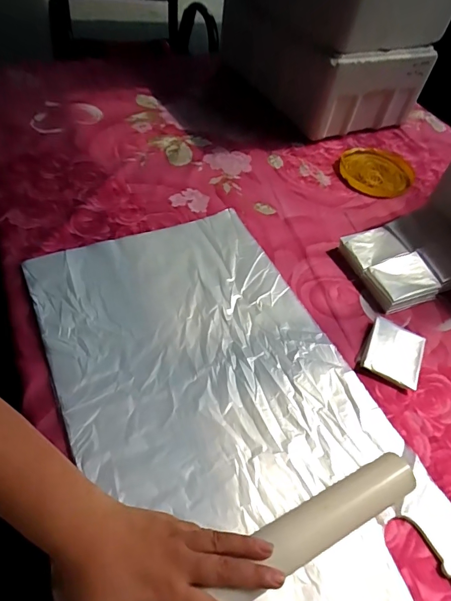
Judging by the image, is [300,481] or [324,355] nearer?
[300,481]

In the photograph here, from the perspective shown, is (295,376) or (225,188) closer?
(295,376)

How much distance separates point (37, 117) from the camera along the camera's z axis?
0.65m

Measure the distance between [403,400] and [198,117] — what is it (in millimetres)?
678

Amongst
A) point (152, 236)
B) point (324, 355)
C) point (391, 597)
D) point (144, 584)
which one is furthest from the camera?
point (152, 236)

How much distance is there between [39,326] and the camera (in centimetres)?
46.4

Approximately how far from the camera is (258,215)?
622 mm

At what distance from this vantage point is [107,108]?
26.86 inches

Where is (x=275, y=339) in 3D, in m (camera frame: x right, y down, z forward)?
(0.060, 0.047, 0.487)

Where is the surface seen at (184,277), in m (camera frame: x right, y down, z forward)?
(-0.053, -0.031, 0.530)

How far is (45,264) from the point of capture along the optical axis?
1.671ft

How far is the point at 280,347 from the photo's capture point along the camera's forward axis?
48.0cm

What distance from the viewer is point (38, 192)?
0.59 meters

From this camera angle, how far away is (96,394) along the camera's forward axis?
1.388 feet

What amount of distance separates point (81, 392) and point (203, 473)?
0.498ft

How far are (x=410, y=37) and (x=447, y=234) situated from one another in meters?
0.33

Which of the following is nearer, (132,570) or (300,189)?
(132,570)

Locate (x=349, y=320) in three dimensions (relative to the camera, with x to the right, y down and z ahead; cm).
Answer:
(16.1, 2.6, 52.4)

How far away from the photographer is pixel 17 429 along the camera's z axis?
0.30 metres

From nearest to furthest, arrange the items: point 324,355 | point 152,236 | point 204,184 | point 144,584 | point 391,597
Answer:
point 144,584 → point 391,597 → point 324,355 → point 152,236 → point 204,184

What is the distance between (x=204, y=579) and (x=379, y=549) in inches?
6.59

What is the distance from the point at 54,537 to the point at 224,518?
0.15 metres

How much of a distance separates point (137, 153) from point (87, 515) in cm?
53.4
